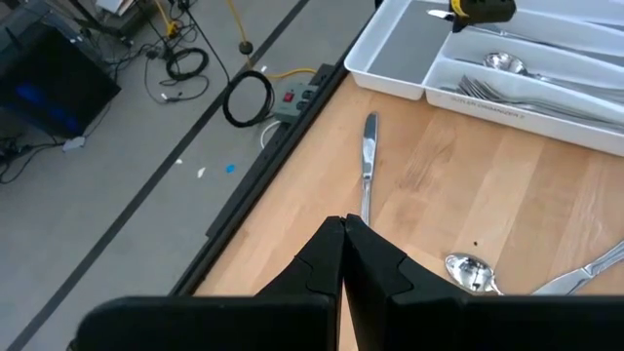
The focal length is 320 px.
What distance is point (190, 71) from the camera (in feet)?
6.664

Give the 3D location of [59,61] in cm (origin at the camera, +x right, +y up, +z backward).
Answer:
(-147.9, 67.8, -181.4)

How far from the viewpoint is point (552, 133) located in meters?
0.380

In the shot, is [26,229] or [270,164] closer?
[270,164]

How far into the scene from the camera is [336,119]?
48.7 centimetres

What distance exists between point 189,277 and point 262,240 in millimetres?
106

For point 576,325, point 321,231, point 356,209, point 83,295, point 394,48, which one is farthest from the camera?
point 83,295

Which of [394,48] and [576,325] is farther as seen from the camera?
[394,48]

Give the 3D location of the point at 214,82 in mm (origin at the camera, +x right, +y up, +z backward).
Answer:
(-614, 594, -1944)

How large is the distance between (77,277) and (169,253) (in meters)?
0.524

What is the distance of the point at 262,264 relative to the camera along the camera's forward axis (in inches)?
16.11

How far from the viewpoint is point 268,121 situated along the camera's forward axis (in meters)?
1.679

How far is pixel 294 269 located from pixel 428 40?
0.541 metres

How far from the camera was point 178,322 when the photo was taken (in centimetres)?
3.4

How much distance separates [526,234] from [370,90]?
0.953 ft

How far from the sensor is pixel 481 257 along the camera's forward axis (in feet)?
1.148

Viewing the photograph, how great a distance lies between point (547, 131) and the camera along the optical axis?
0.381 meters

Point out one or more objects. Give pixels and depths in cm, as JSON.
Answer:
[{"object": "knife", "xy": [370, 166], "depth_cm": 43.3}, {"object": "spoon", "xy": [470, 271], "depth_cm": 34.4}, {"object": "power strip", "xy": [293, 97], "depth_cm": 85.4}]
